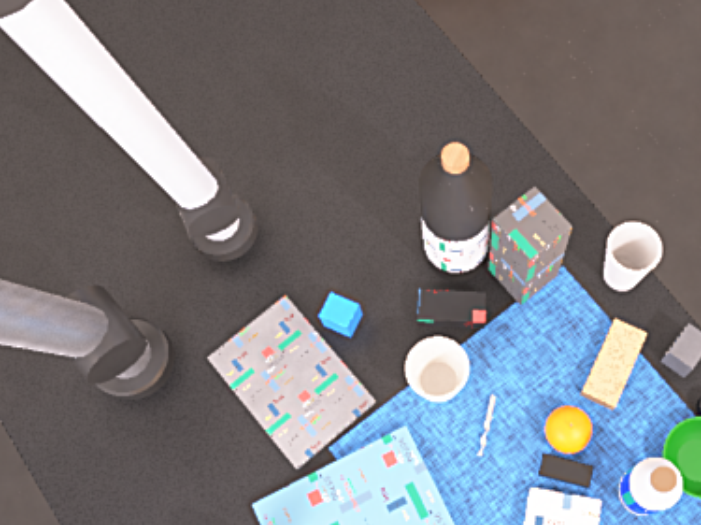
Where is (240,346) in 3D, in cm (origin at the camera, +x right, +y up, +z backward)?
(-14.6, -11.3, -127.6)

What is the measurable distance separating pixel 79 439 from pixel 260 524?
0.272m

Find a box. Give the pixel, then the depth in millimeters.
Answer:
(561,522), 1136 millimeters

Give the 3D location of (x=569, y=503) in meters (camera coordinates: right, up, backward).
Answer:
(0.273, -0.302, -1.142)

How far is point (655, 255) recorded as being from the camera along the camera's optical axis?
46.11 inches

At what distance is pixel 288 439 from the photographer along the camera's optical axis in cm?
122.6

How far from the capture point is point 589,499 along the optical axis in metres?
1.141

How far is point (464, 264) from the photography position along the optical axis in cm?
122.0

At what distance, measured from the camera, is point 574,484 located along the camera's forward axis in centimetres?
117.0

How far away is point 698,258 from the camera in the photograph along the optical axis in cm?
212.1

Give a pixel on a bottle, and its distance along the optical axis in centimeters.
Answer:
(651, 486), 103.9 centimeters

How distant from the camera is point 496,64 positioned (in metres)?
2.352

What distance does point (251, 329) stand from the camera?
128.2 centimetres

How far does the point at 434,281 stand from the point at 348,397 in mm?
199
